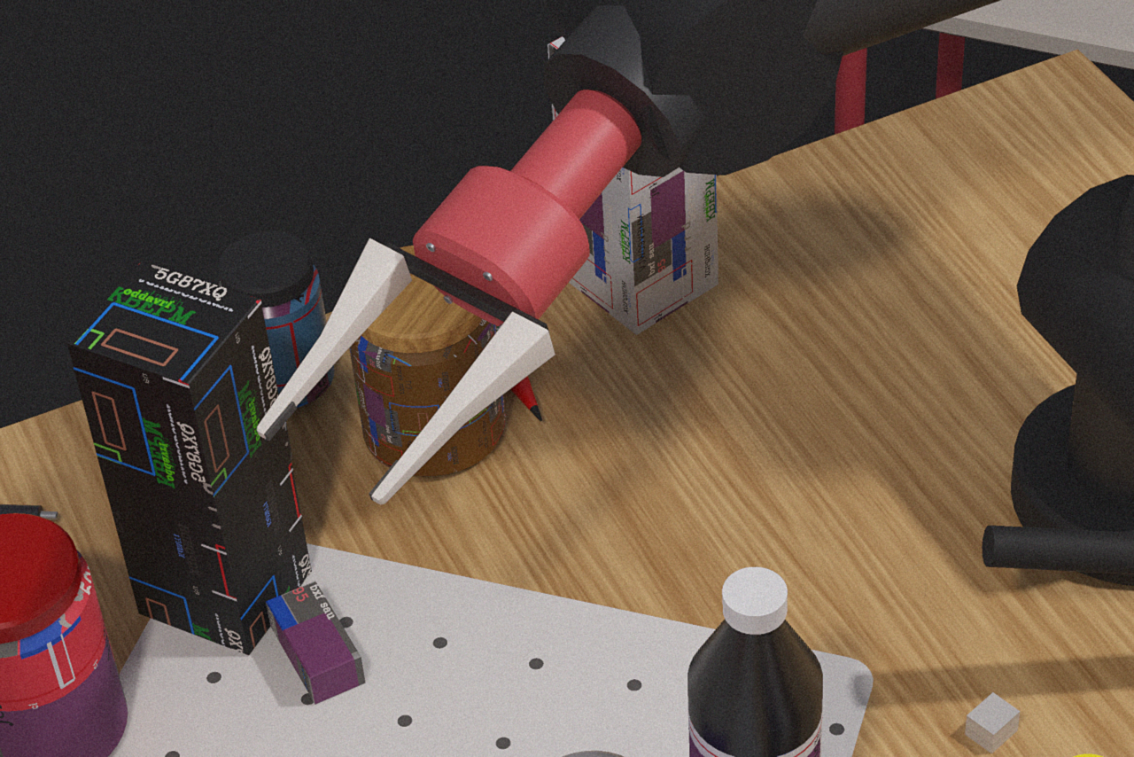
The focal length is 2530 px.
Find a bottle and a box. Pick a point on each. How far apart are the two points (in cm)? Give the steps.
Bottle: at (755, 678), depth ≈ 118.5 cm
Box: at (192, 453), depth ≈ 132.3 cm
Difference across the image ≈ 30.1 cm
Depth difference = 132.3 - 118.5 = 13.8 cm
Total distance = √(difference across the image² + depth difference²) = √(30.1² + 13.8²) = 33.1 cm
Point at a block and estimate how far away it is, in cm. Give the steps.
Pixel: (992, 722)
Opposite edges: (974, 740), (1009, 705)
Apparent size = √((1009 - 974)² + (740 - 705)²) = 49 px
Actual size ≈ 2.7 cm
Depth = focal length × actual size / apparent size = 2530 × 2.7 / 49 = 139.4 cm
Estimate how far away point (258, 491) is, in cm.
138.6
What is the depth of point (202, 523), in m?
1.364
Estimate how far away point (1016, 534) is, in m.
1.305
